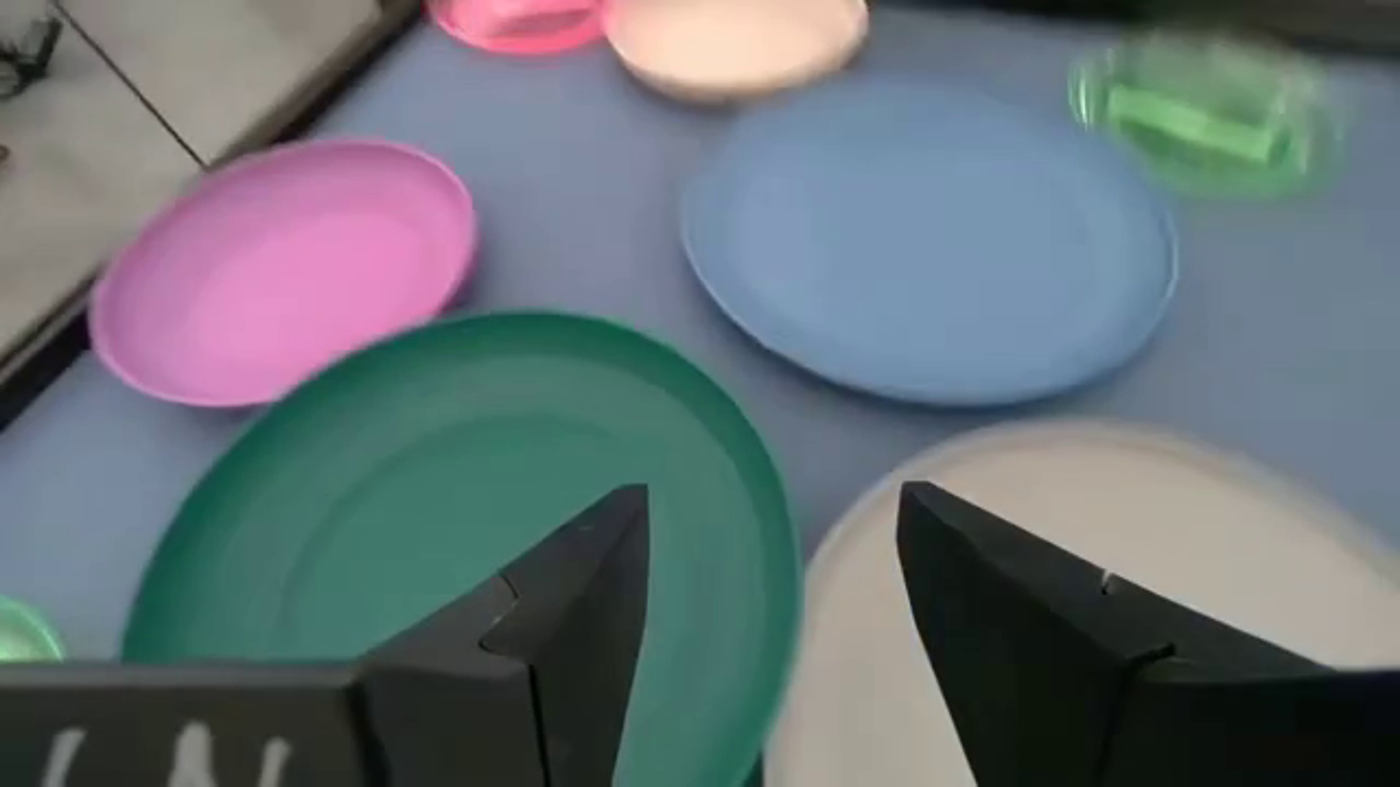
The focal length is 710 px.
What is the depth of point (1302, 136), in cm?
43.3
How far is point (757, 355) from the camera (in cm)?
35.6
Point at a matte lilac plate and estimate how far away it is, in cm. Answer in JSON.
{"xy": [281, 261], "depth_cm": 40.4}
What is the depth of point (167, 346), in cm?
36.6
